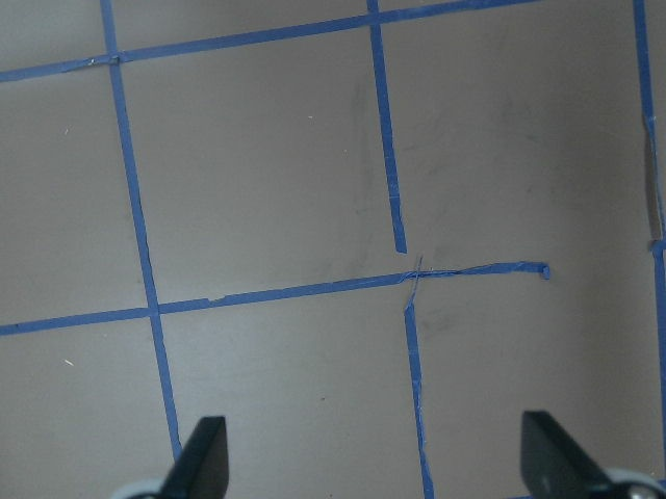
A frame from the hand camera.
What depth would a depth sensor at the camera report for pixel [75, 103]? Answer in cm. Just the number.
44.7
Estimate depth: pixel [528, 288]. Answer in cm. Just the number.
45.7
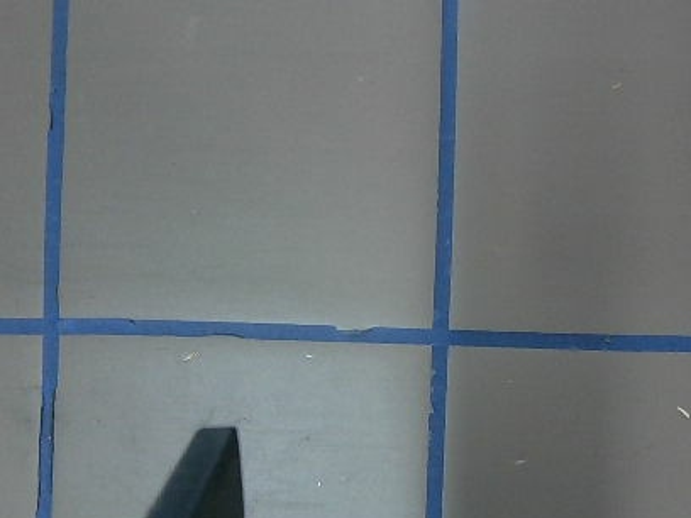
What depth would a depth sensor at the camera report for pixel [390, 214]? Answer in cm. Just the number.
47.6
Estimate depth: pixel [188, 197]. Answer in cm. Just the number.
49.0
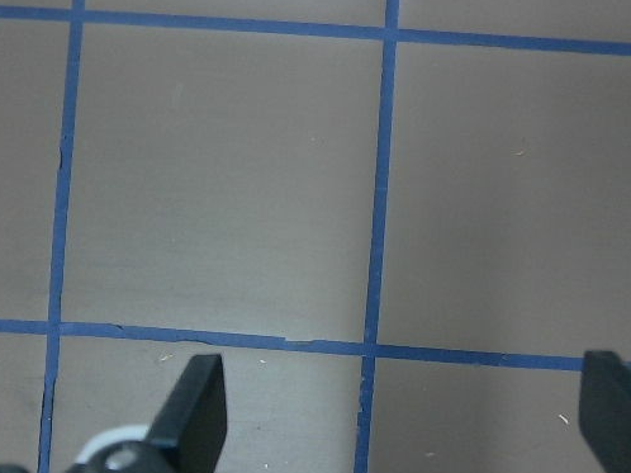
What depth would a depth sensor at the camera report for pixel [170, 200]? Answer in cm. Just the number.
45.1
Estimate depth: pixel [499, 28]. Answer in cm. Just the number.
43.0
